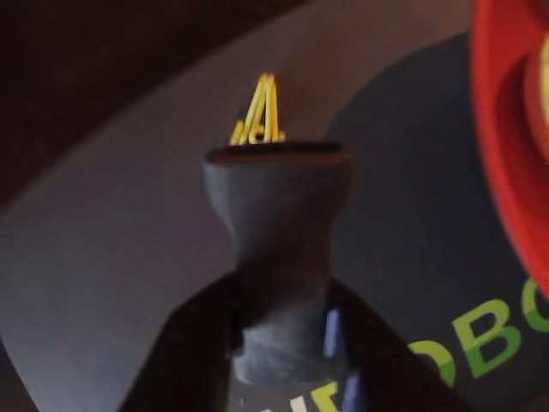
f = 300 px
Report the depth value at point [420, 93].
0.165 metres
